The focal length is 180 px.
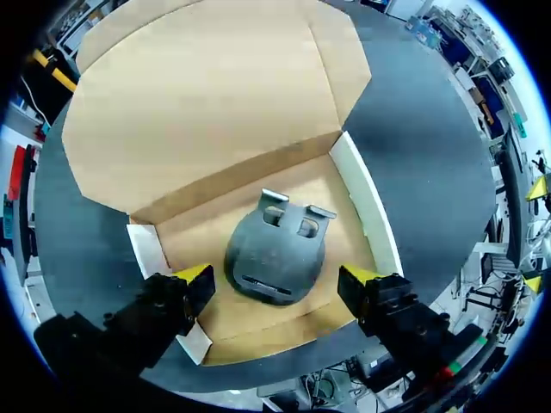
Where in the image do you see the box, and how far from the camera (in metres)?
[366, 202], 0.134 metres

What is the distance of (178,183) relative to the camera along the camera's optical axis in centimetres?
11.4

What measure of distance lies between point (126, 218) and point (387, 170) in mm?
292

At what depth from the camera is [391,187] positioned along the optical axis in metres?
0.166

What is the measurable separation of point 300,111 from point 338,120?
0.106 feet

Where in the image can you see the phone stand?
[274, 259]

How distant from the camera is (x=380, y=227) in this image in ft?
0.407

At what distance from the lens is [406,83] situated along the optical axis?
0.191 m

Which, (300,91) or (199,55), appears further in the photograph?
(300,91)

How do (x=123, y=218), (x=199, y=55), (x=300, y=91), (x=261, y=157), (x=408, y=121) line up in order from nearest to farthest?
(x=199, y=55) → (x=300, y=91) → (x=261, y=157) → (x=123, y=218) → (x=408, y=121)

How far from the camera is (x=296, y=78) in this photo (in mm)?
95

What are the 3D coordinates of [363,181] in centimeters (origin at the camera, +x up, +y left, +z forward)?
(1.5, -6.6, 12.7)

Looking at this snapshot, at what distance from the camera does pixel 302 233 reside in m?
0.138

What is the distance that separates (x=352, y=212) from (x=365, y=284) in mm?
95

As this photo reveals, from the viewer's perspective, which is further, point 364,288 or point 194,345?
point 194,345

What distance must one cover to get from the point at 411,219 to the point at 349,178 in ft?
0.326

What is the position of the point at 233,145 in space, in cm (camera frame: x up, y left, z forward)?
(3.7, 2.8, 11.3)

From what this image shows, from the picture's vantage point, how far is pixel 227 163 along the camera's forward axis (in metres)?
0.118

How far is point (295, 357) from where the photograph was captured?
141mm

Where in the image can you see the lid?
(207,95)
